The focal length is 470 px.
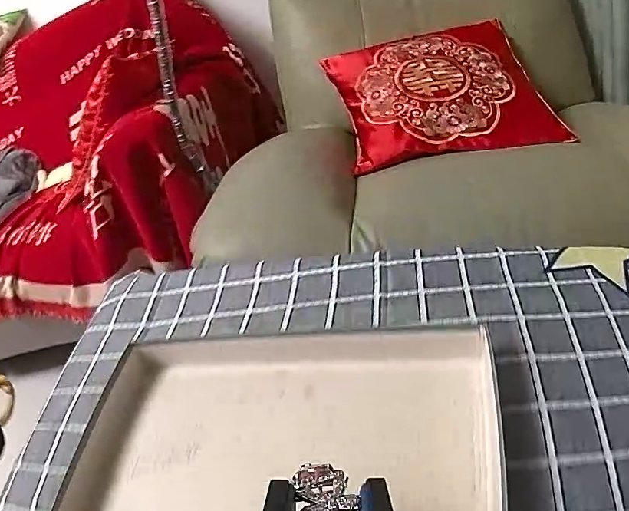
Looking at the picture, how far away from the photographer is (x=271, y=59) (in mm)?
1535

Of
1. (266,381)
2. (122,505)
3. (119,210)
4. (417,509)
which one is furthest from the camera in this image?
(119,210)

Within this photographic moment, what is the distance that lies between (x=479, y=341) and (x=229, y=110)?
114.4cm

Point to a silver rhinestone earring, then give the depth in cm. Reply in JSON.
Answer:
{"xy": [325, 490], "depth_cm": 11.6}

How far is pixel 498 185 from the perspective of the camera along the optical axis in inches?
26.96

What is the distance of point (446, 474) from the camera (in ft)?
0.837

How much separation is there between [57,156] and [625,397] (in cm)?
164.2

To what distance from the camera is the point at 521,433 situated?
26.7 cm

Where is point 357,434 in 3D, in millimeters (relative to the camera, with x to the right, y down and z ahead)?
(28, 117, 293)

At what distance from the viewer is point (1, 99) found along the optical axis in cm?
136.5

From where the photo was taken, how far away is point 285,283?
1.493 ft

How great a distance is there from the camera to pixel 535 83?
3.243 feet

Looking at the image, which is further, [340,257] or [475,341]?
[340,257]

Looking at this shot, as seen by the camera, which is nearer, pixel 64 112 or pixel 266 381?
pixel 266 381

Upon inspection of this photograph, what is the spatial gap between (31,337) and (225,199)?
0.798m

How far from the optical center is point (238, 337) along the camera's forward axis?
1.173 feet

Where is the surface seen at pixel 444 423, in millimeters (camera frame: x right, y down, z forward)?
(86, 107, 286)

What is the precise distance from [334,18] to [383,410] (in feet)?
3.415
